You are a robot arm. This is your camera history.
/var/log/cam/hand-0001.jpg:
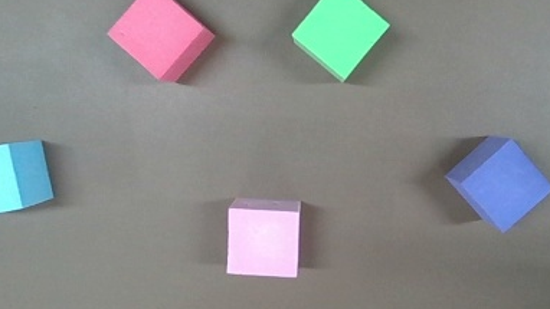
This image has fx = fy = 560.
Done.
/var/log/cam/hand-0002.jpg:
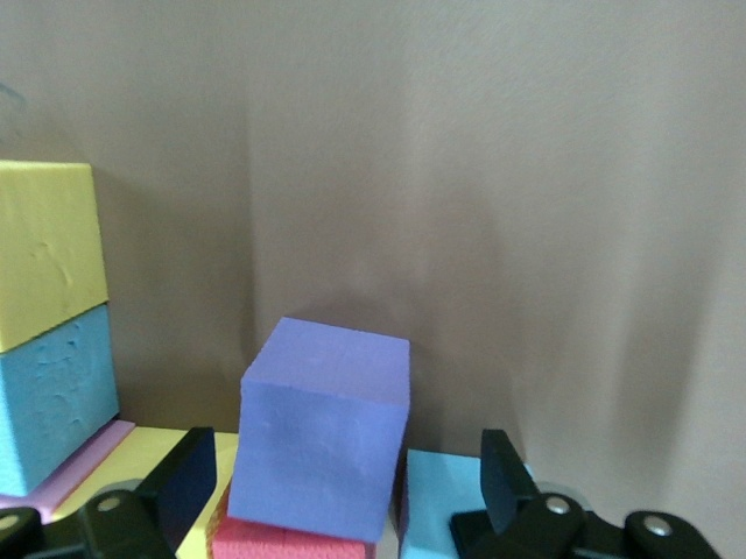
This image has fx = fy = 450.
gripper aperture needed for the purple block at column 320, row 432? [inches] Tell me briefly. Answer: To grasp the purple block at column 320, row 432, the gripper must open about 2.2 in.
